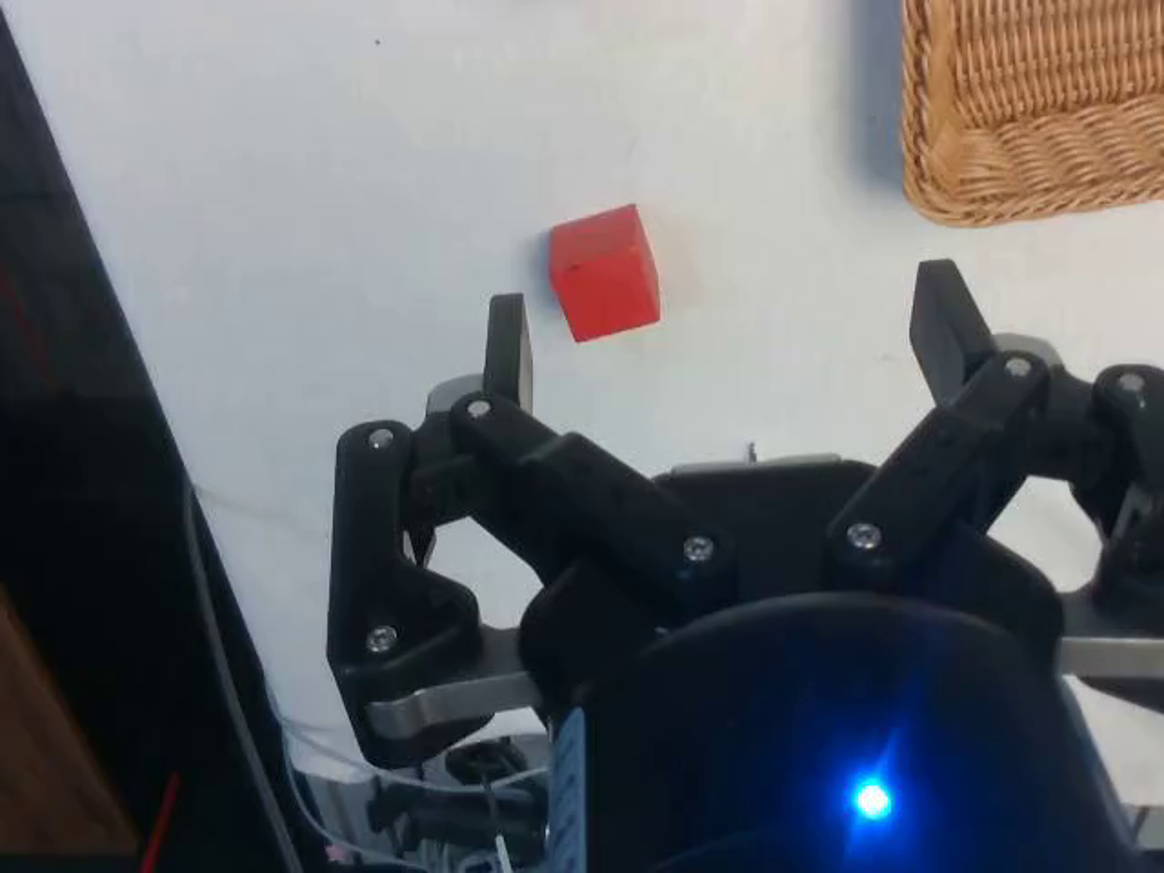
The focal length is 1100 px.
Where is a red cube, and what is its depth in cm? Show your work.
Position in the image: (604, 277)
Edges: (587, 216), (619, 332)
Apparent size = √((619 − 587)² + (332 − 216)²) = 120 px
Actual size ≈ 6.7 cm
Distance from the camera = focal length × actual size ÷ apparent size = 1100 × 6.7 ÷ 120 = 61.4 cm
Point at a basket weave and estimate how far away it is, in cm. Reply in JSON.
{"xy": [1032, 104], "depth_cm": 55.8}
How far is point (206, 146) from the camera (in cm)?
59.7
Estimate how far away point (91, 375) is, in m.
1.64
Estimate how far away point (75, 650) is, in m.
1.44
